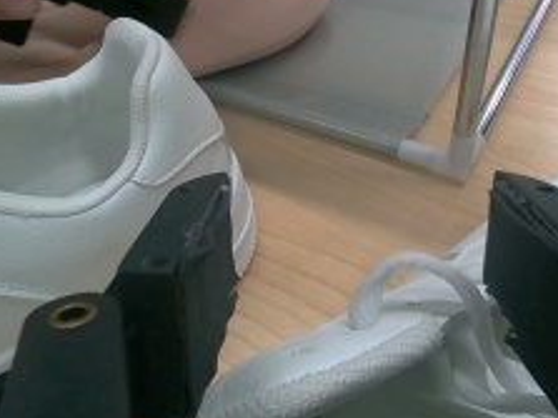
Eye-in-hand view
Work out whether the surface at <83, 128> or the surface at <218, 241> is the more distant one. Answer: surface at <83, 128>
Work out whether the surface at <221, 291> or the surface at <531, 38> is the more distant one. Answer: surface at <531, 38>
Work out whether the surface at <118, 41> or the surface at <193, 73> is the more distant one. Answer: surface at <193, 73>
